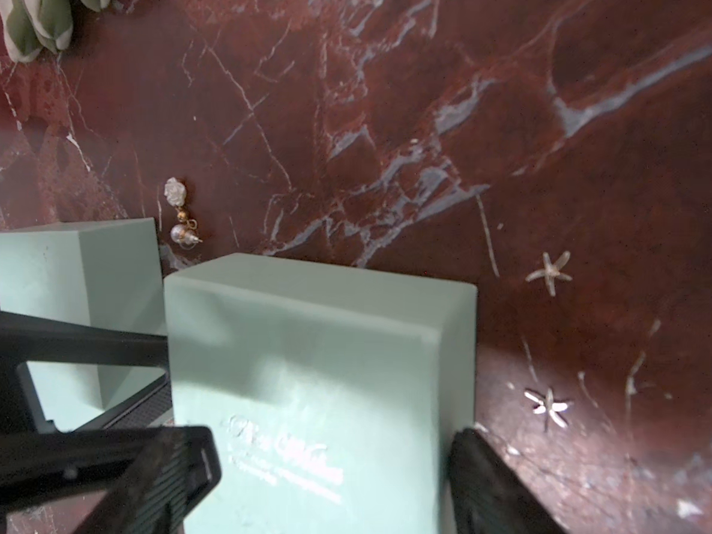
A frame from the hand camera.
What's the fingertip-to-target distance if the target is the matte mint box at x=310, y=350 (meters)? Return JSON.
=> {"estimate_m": 0.020}
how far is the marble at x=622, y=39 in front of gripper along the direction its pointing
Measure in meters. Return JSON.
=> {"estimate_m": 0.037}
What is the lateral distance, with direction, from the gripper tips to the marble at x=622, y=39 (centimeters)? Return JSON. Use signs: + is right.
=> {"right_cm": 6.9}
